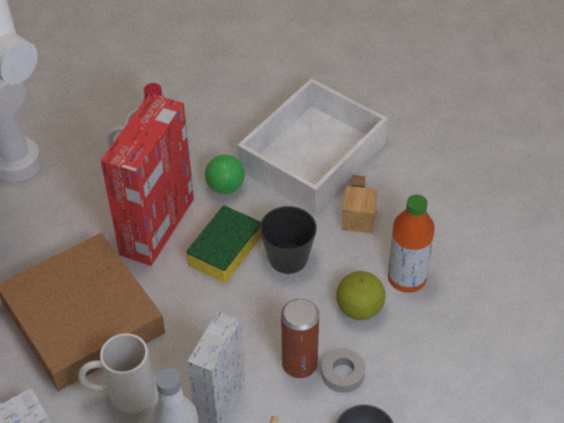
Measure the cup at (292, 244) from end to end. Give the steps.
Real size: about 10.2 cm
Opposite edges: (281, 207), (301, 269)
Size in the image = sqrt((301 - 281)^2 + (269 - 207)^2) = 65 px
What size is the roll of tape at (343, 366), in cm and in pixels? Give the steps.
Real size: about 6.6 cm
Opposite edges: (343, 349), (343, 392)
Size in the image = 392 - 349 = 43 px
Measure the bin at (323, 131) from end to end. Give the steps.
Real size: about 21.7 cm
Opposite edges: (269, 186), (355, 100)
Size in the image = sqrt((355 - 269)^2 + (186 - 100)^2) = 122 px
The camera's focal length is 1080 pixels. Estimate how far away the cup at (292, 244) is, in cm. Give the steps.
Depth = focal length * real size / size in the image = 1080 * 10.2 / 65 = 169.5 cm
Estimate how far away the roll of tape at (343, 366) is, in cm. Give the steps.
Depth = focal length * real size / size in the image = 1080 * 6.6 / 43 = 165.8 cm
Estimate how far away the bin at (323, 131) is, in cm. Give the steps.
Depth = focal length * real size / size in the image = 1080 * 21.7 / 122 = 192.1 cm
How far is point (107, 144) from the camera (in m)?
1.89
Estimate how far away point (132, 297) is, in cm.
162.0
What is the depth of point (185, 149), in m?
1.70
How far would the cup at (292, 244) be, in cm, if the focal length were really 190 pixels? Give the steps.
Depth = focal length * real size / size in the image = 190 * 10.2 / 65 = 29.8 cm
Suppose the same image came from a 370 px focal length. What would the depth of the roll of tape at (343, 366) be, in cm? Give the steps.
Depth = focal length * real size / size in the image = 370 * 6.6 / 43 = 56.8 cm
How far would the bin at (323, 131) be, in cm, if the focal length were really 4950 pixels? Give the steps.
Depth = focal length * real size / size in the image = 4950 * 21.7 / 122 = 880.5 cm
